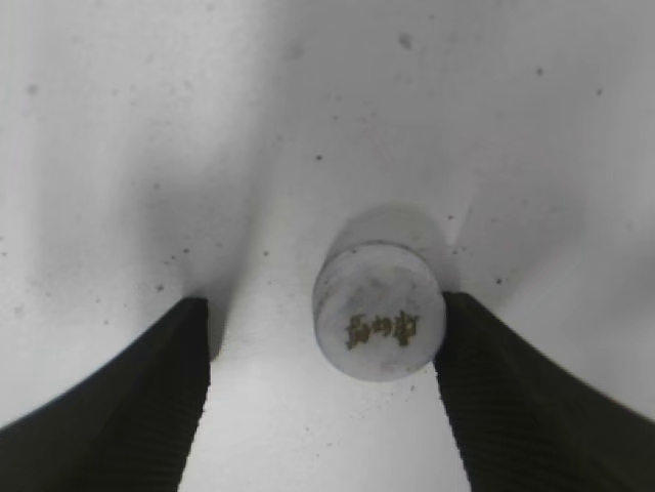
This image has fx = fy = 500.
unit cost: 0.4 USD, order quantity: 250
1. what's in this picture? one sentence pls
A small round white object with brownish markings on its face sits on a speckled pale surface, with two dark ridged gripper fingers reaching in from the bottom.
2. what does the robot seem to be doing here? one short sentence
It seems to be reaching in to grasp or place a small item.
3. How far away is the white cap at (379, 313) from the hand's fingertips? [cm] Return JSON.
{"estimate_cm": 2.1}
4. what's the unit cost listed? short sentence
The unit cost is 0.4 USD.
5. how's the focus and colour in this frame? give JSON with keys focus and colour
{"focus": "soft, a bit blurry", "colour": "mostly grey, low saturation"}
